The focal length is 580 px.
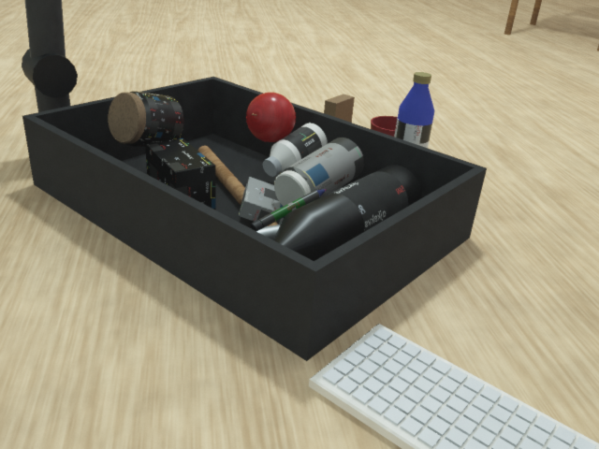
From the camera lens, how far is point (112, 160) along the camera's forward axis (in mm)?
795

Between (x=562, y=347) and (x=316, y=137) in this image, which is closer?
(x=562, y=347)

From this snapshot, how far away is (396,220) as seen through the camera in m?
0.702

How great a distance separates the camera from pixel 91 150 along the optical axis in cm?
82.1

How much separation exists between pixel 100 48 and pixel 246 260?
55.51 inches

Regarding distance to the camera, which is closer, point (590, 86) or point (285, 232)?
point (285, 232)

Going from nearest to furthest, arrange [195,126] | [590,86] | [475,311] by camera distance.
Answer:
1. [475,311]
2. [195,126]
3. [590,86]

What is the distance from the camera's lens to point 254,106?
95.7 centimetres

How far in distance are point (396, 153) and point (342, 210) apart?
0.683 ft

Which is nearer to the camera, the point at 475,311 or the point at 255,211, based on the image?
the point at 475,311

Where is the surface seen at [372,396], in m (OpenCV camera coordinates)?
(0.073, 0.173, 0.588)

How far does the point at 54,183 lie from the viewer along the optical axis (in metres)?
0.924

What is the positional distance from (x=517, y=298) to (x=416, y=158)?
0.270 m

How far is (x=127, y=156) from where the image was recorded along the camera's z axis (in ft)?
3.566

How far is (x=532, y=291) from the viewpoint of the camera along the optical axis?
0.804 metres

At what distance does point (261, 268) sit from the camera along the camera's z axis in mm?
649

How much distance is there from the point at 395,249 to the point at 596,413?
0.278 metres

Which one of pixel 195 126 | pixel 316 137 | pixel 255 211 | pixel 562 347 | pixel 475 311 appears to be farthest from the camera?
pixel 195 126

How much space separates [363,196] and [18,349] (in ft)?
1.553

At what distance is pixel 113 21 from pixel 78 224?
1.541 meters

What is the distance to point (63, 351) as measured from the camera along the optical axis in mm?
638

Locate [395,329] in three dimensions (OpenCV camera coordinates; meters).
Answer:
(0.117, 0.128, 0.710)

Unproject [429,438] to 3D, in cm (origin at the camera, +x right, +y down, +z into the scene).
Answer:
(12.1, 20.0, 54.7)
